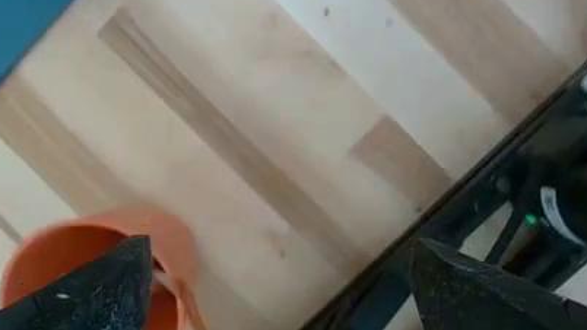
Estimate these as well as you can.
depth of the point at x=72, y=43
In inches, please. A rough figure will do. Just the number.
11
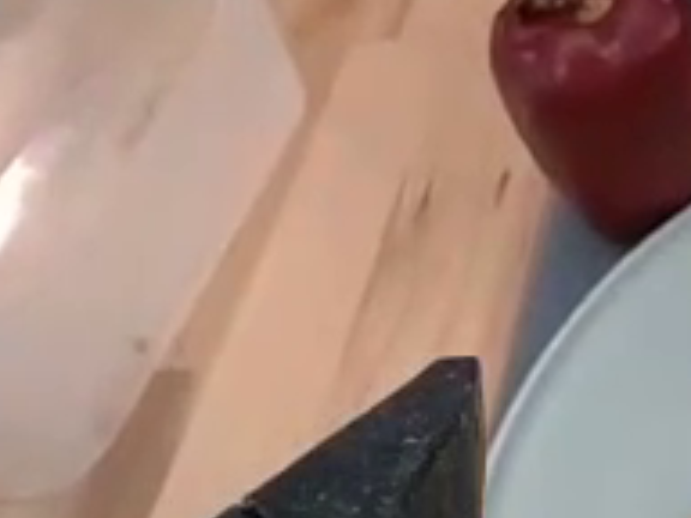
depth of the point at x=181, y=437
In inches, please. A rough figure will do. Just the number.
14
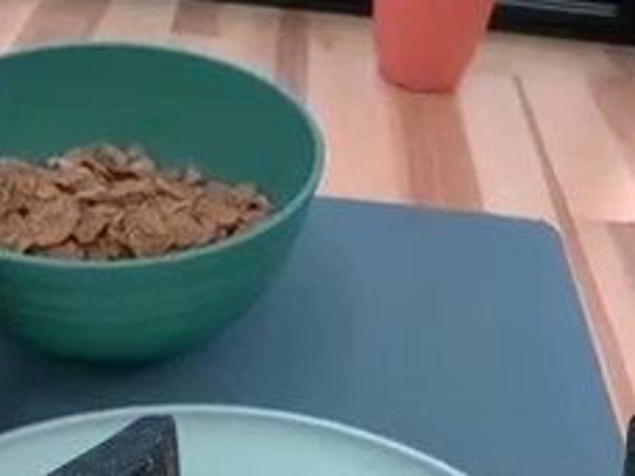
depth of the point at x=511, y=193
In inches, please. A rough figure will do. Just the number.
18
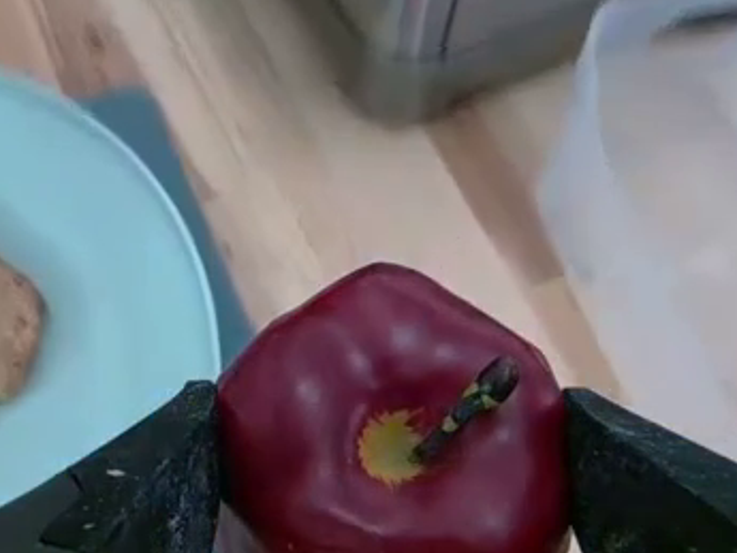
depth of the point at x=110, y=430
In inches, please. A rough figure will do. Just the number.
9
